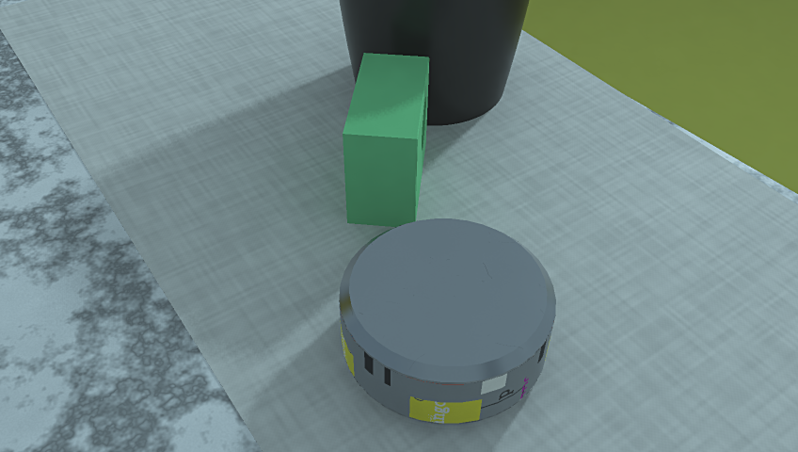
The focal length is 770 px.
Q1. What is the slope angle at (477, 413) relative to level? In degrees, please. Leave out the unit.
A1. 90

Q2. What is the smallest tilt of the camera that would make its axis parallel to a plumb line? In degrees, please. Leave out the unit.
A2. 46

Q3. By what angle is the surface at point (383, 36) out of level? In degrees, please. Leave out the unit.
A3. 84

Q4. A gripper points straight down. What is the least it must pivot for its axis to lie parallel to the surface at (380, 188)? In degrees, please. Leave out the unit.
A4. 0

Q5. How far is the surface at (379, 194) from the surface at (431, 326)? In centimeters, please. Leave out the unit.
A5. 9

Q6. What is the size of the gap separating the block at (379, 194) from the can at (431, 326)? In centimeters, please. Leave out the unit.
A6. 3

